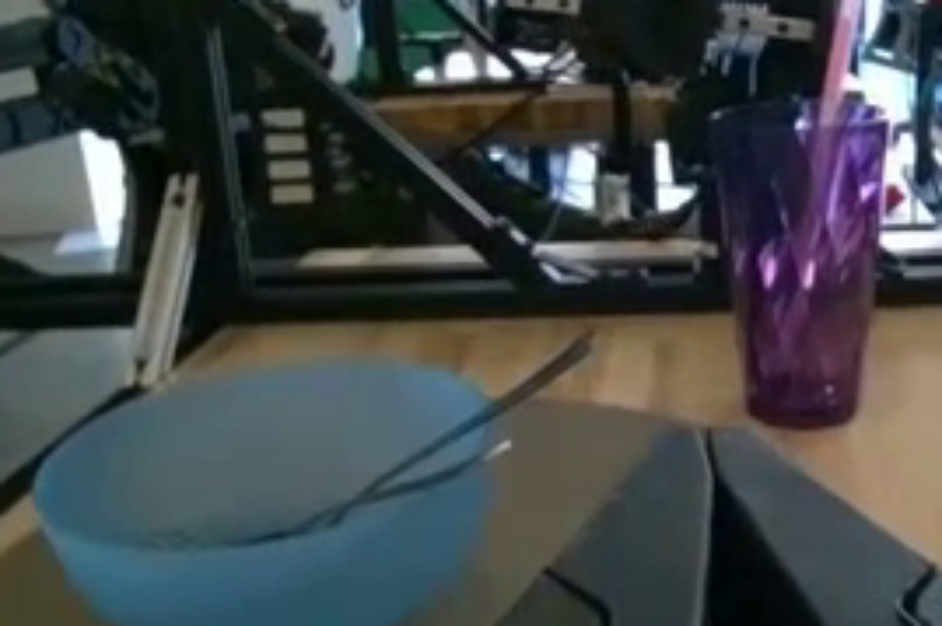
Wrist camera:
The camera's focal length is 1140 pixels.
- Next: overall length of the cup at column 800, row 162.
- 0.161 m
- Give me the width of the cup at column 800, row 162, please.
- 0.073 m
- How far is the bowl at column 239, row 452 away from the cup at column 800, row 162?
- 0.286 m
